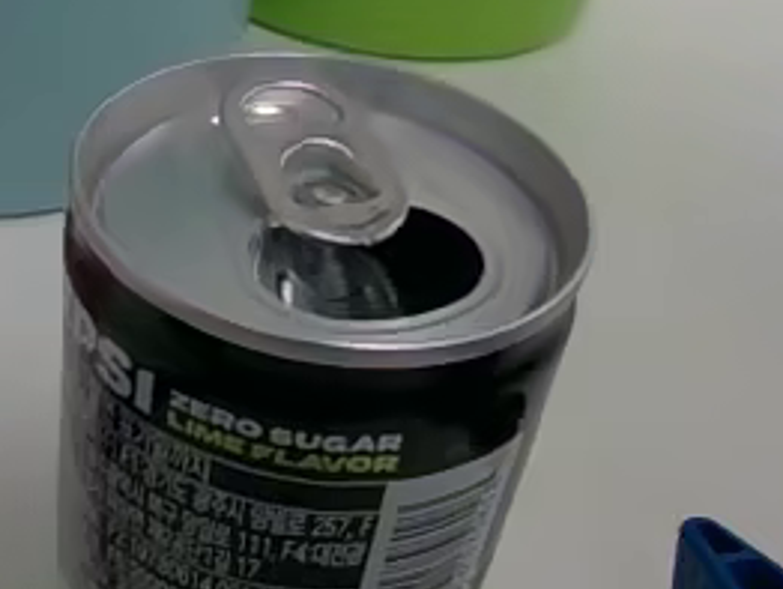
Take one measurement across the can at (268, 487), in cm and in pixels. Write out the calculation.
Actual span ≈ 4.8 cm
Edge pixels: (61, 463), (506, 515)
Span in pixels = √((506 - 61)² + (515 - 463)²) = 448 px
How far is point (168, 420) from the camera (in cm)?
10.8
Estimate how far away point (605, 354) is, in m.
0.263
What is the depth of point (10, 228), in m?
0.284
